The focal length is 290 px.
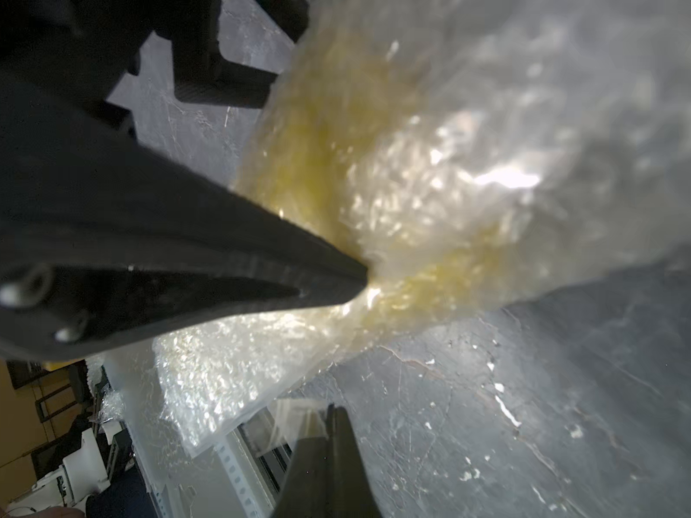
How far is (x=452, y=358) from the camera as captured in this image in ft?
0.47

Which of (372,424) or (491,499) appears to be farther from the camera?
(372,424)

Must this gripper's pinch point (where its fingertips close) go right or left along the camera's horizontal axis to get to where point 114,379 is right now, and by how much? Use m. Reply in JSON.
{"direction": "left", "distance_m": 0.470}

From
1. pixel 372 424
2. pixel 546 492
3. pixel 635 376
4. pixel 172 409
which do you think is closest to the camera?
pixel 635 376

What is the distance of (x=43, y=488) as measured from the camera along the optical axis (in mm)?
640

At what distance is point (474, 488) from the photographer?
0.491ft

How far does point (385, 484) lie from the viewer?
0.602ft

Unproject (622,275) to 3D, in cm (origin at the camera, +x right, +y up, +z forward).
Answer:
(9.3, -0.5, 10.5)

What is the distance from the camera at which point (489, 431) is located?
5.53 inches

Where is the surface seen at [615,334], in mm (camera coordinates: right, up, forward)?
(94, -25, 109)

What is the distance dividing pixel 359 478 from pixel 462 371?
9.2 cm

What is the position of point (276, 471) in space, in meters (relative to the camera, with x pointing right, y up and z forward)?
(-0.062, -0.175, 0.252)

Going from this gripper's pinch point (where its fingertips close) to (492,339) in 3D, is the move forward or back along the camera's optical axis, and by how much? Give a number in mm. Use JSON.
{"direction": "forward", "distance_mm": 37}

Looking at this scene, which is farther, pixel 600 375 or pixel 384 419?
pixel 384 419

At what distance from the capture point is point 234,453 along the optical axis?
0.29 m

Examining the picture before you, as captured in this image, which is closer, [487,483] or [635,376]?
[635,376]

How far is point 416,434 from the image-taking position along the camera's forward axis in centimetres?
16.4

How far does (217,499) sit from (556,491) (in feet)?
1.25

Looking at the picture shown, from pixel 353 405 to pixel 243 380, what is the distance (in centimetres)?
9.0

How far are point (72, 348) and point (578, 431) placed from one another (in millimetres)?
168

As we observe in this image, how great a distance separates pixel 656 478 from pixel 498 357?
0.06 metres

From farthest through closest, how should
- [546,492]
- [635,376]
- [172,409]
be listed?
[172,409] > [546,492] > [635,376]

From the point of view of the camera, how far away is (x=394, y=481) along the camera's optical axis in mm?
178

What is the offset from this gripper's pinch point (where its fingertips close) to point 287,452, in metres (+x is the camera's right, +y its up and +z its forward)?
(-0.043, -0.101, 0.146)

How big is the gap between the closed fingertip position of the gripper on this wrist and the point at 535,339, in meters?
0.09

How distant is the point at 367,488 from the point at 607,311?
0.10 m

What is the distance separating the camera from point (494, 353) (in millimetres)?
133
